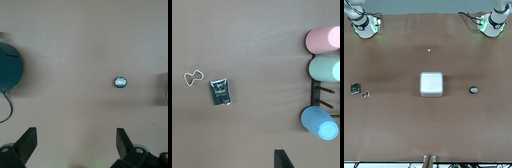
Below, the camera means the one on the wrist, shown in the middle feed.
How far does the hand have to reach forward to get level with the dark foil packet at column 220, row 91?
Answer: Estimated 43.2 cm.
